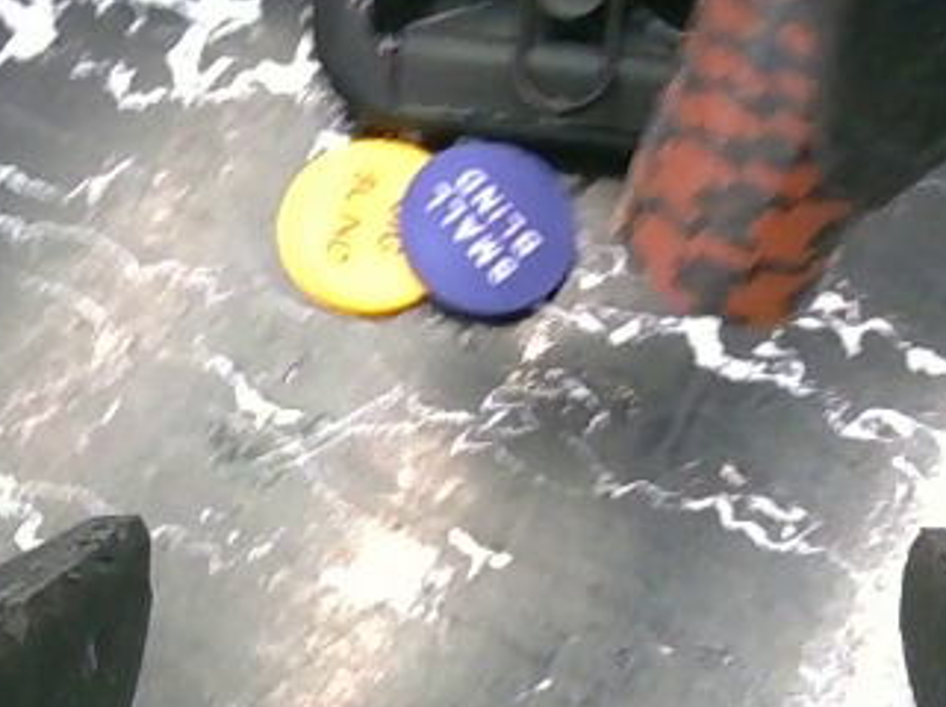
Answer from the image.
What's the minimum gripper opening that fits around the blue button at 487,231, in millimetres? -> 46 millimetres wide.
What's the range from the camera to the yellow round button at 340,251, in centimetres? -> The yellow round button at 340,251 sits about 33.5 centimetres away.
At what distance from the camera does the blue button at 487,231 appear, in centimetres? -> It's roughly 33.4 centimetres from the lens.
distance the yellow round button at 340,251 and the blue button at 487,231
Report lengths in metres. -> I'd say 0.039 metres.
